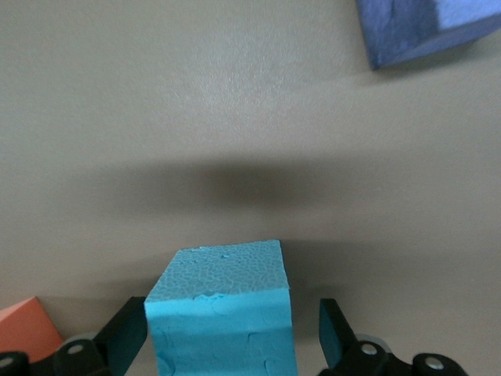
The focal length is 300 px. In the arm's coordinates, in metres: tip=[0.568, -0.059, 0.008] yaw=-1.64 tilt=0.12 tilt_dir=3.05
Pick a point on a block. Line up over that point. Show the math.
Block: at (218, 305)
Going straight down, the gripper lands at: (233, 306)
Offset right in the image ≈ -0.003 m
Offset up in the image ≈ 0.028 m
Image right, in the arm's axes = (cos(yaw), sin(yaw)) = (cos(-1.64), sin(-1.64)) = (-0.069, -0.998)
Image up, in the arm's axes = (-sin(yaw), cos(yaw)) = (0.998, -0.069)
Move = offset right × image right + offset up × image up = -0.003 × (-0.069, -0.998) + 0.028 × (0.998, -0.069) = (0.028, 0.001) m
New position = tip + move = (0.568, -0.059) + (0.028, 0.001) = (0.596, -0.058) m
Length of the move = √(0.028² + 0.001²) = 0.028 m
Already lined up (within 0.02 m)? 0.028 ≥ 0.02, so no
